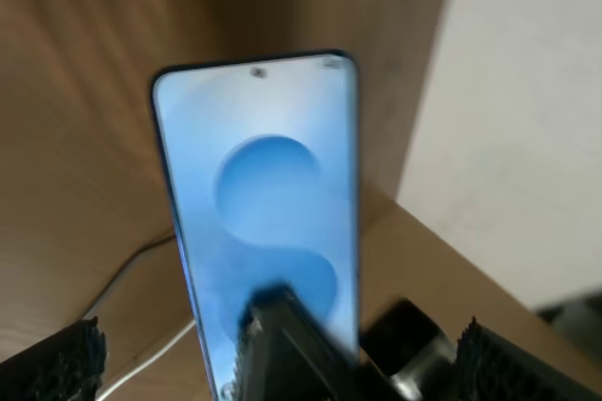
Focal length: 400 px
1. sideways offset the phone located at (256, 118) vs gripper
Reply in plain English.
I'd say 1.0 cm left.
2. In gripper-forward terms, how far away is the phone located at (256, 118) from the tips? Reply in plain English.
Around 7.0 cm to go.
